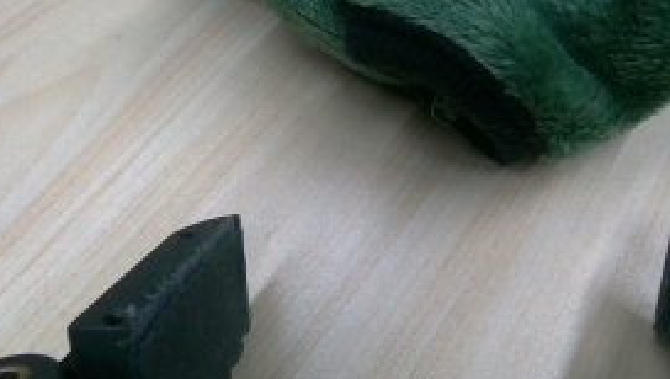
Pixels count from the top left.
distance camera to the spot at (119,205): 123 millimetres
Euclidean distance the spot at (262,148) to the spot at (639,50): 81 millimetres
the spot at (262,148) z distance from camera: 127 millimetres
distance from camera to the spot at (639,50): 87 millimetres
